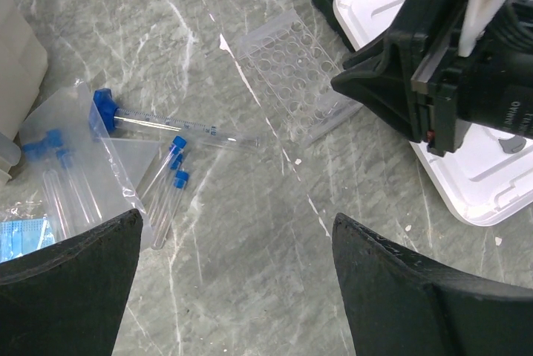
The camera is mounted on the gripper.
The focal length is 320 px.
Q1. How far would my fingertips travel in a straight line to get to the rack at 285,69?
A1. 27.3 cm.

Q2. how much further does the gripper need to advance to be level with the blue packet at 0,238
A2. The blue packet at 0,238: 7.1 cm.

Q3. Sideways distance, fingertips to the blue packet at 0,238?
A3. Maybe 24.4 cm left.

